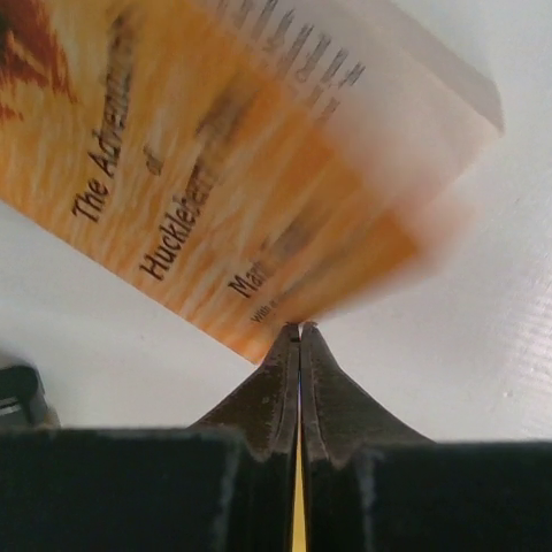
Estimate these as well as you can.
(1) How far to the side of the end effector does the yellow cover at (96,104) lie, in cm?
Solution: Around 4.9 cm left.
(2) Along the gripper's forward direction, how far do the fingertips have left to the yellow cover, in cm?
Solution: It's 2.6 cm.
